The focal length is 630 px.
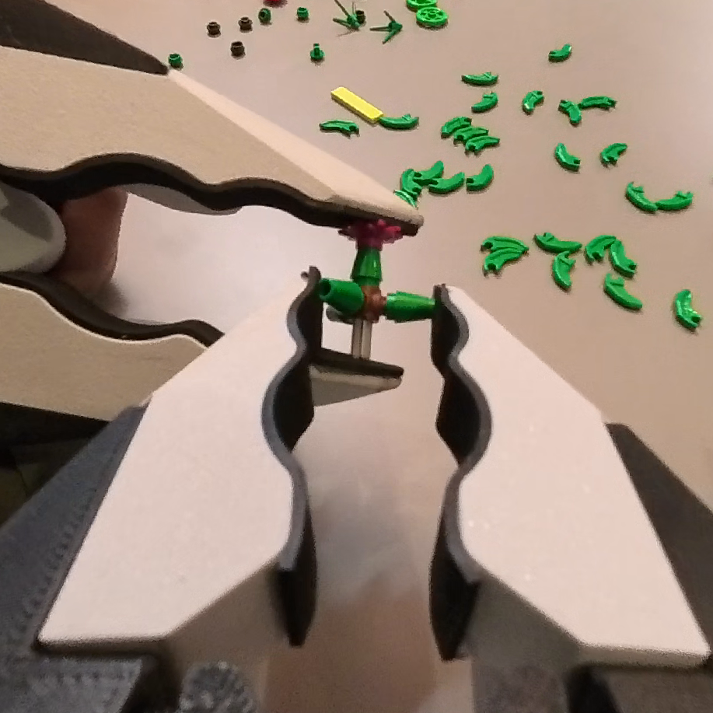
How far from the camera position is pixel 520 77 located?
33.2 centimetres

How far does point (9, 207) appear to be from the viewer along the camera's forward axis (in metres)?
0.155

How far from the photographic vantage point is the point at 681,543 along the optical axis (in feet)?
0.240

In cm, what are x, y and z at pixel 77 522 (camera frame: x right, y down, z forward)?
(-3.4, 2.0, 7.8)

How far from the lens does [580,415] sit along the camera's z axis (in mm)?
93

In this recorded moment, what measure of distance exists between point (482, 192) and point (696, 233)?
0.301 ft

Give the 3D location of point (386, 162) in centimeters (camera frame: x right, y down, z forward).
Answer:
(1.4, -9.1, 28.8)

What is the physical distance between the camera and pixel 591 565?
2.79 inches

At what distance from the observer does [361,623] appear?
172 millimetres

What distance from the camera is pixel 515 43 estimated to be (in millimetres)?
353

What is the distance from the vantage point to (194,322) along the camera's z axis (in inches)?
5.44

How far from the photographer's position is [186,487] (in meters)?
0.082

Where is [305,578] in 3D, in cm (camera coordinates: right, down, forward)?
(-0.6, 2.7, 7.7)
